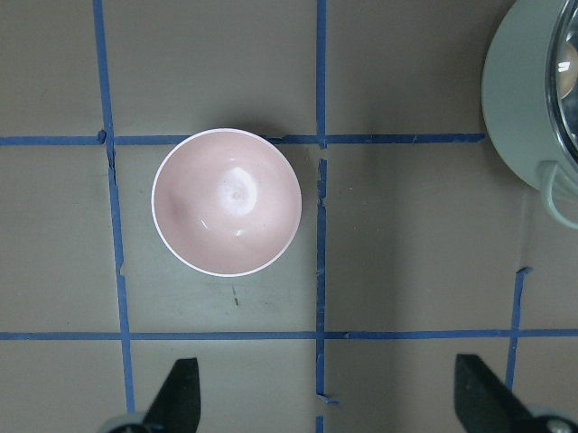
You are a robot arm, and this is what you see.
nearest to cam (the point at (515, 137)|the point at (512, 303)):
the point at (515, 137)
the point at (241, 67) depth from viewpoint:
454 millimeters
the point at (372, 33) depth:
447 millimeters
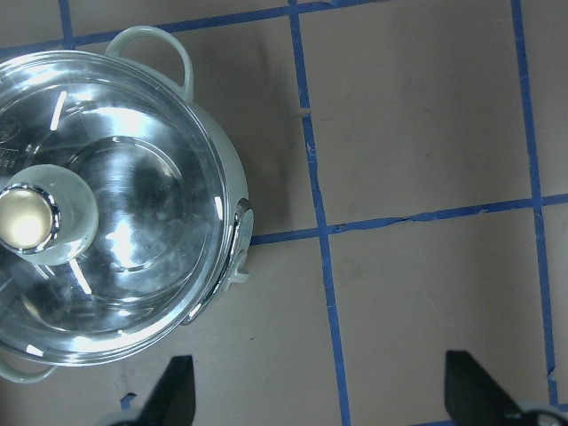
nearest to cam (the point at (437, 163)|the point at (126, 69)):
the point at (126, 69)
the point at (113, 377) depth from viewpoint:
461 millimeters
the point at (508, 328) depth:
457 millimeters
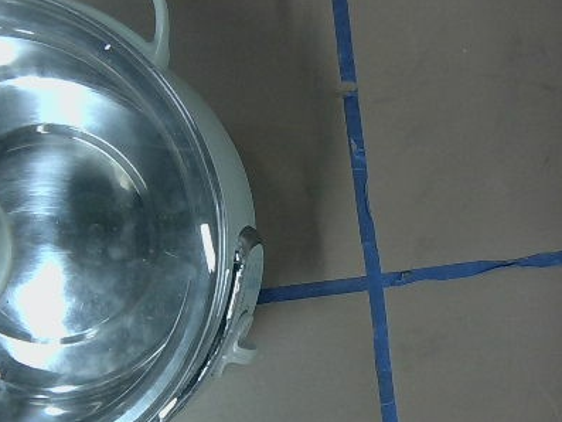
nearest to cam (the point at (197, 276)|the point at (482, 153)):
the point at (197, 276)
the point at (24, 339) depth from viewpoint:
342 millimeters
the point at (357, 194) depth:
440 millimeters
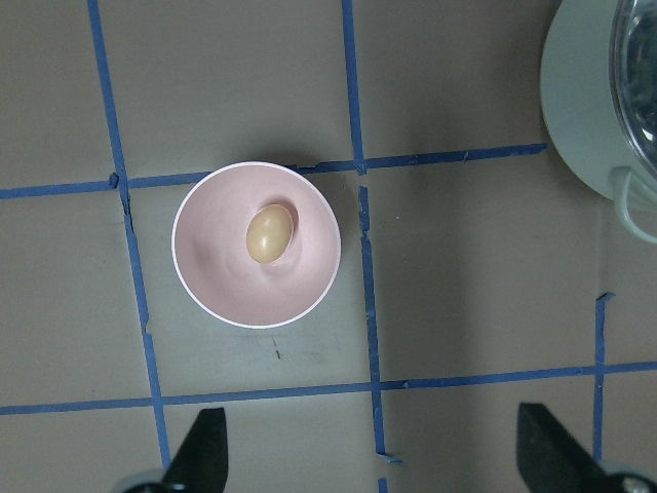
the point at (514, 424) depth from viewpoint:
518 millimeters
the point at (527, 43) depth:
445 millimeters
